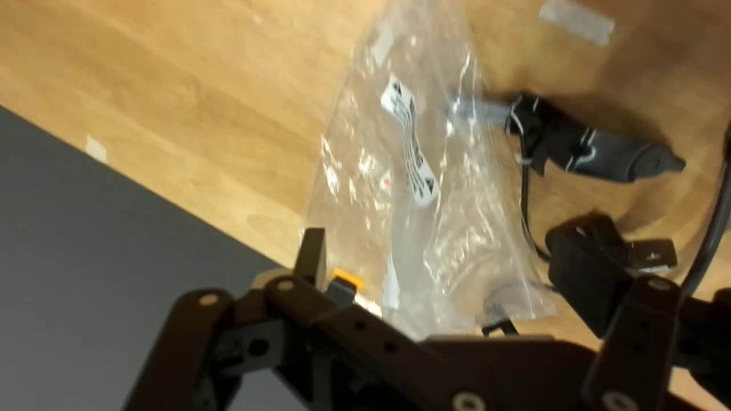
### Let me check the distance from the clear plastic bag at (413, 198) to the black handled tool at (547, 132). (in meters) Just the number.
0.107

